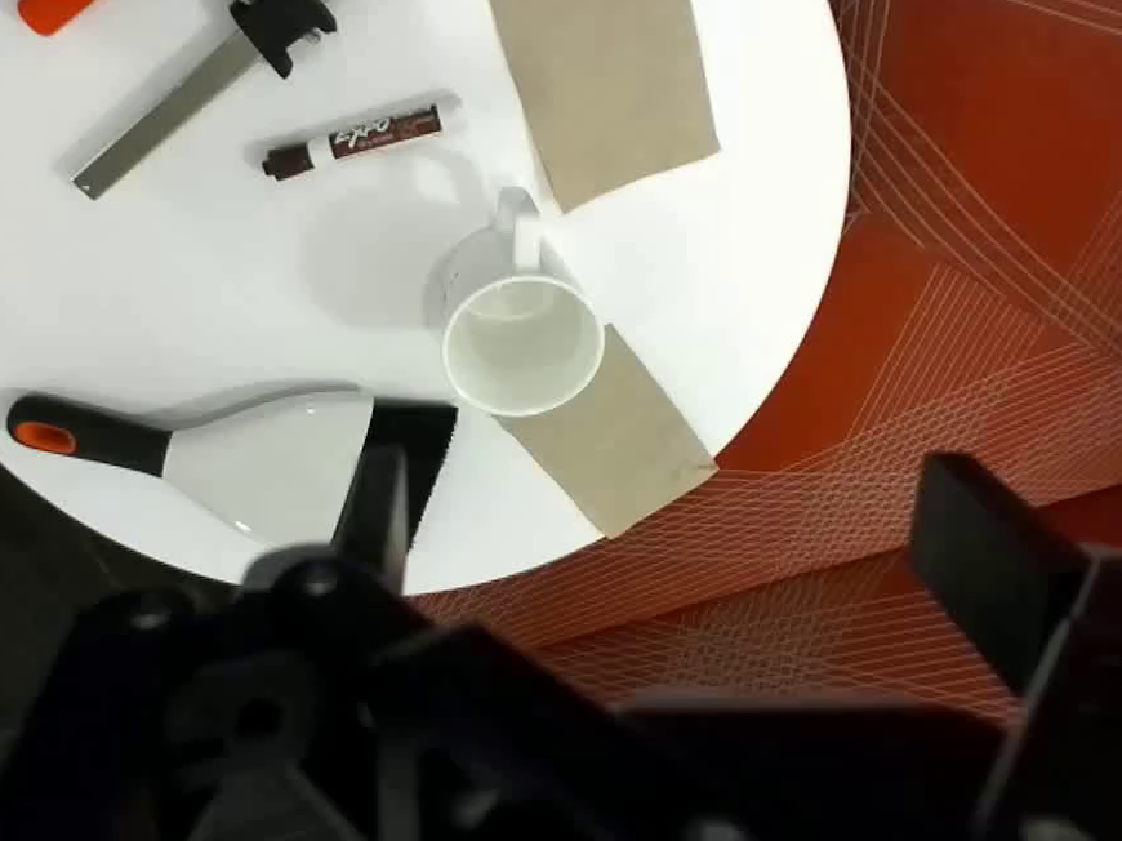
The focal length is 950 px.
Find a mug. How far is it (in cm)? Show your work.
Position in the image: (522, 347)
Edges: (462, 240), (557, 407)
Span in pixels = sqrt((557 - 462)^2 + (407 - 240)^2) = 192 px
True span: about 12.0 cm
Depth = focal length * true span / span in pixels = 950 * 12.0 / 192 = 59.4 cm
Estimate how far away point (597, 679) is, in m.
1.262
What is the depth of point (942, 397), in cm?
107.9
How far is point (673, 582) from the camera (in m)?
1.218
